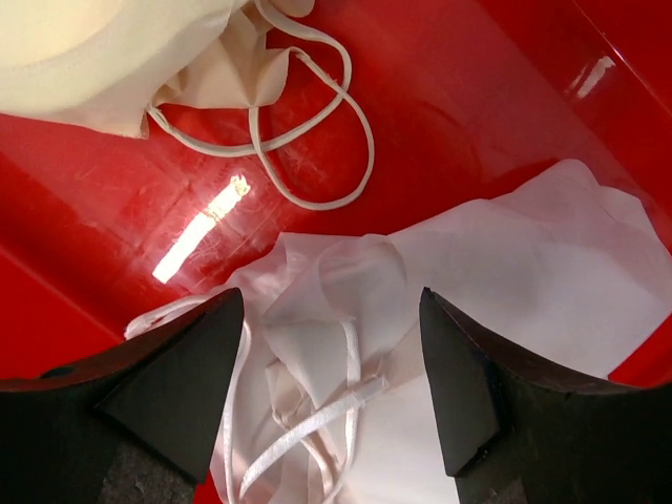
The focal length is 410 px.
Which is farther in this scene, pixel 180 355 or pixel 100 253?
pixel 100 253

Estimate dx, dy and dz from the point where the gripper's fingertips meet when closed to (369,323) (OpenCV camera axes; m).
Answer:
(0.014, 0.008, 0.001)

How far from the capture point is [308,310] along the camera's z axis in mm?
139

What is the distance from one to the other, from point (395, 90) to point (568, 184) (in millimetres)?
81

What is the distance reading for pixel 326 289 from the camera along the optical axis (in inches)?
5.52

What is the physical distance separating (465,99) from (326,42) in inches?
2.50

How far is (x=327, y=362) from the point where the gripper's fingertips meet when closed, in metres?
0.023

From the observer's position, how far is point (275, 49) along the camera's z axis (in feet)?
0.517

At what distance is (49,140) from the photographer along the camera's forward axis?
0.592 ft

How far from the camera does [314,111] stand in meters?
0.176

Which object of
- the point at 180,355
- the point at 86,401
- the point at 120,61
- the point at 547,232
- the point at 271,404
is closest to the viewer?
the point at 86,401

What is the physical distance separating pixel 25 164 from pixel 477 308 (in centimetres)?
20.4

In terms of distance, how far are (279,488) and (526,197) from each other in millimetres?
153

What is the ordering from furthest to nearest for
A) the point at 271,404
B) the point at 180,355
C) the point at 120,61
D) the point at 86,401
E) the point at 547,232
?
1. the point at 271,404
2. the point at 547,232
3. the point at 120,61
4. the point at 180,355
5. the point at 86,401

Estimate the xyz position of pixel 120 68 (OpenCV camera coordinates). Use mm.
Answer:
(-71, -57, 129)

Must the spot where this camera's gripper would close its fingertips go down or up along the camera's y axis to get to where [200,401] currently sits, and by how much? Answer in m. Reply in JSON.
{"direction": "down", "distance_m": 0.021}

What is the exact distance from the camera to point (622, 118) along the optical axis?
178 millimetres

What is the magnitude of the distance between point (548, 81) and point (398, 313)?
0.119 metres

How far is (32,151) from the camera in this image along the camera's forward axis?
182mm

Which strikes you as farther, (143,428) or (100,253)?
(100,253)

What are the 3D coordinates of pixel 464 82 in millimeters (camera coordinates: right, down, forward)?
(51, -71, 175)

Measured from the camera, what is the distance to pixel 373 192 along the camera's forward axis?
0.187 m

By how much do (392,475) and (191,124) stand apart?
16.8cm

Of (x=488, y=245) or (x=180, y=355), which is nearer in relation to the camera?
(x=180, y=355)

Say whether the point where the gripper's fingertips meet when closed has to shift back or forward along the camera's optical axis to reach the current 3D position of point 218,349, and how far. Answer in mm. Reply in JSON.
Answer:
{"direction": "back", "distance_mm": 28}

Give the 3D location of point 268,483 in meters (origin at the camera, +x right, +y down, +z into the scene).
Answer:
(-0.031, 0.095, 0.166)

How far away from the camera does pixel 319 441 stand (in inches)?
6.38
